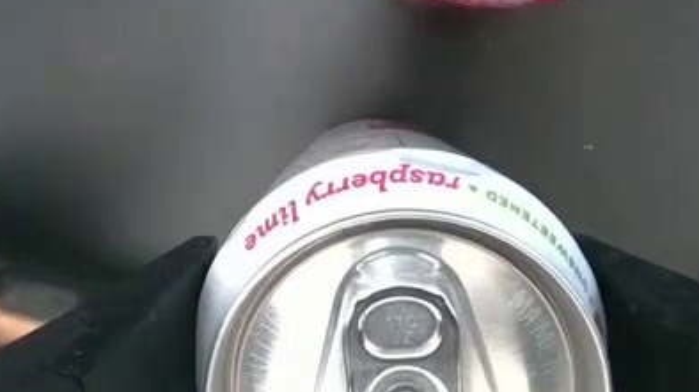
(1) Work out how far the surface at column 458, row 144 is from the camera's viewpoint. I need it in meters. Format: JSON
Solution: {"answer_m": 0.216}
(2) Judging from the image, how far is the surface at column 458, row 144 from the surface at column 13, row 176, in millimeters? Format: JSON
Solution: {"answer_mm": 184}
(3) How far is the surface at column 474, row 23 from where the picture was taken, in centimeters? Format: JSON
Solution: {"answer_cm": 20.4}
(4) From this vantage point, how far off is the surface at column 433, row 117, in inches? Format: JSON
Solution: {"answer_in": 8.4}
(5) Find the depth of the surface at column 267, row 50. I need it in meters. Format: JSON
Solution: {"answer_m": 0.214}
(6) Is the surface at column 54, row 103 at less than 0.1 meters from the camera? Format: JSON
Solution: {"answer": false}
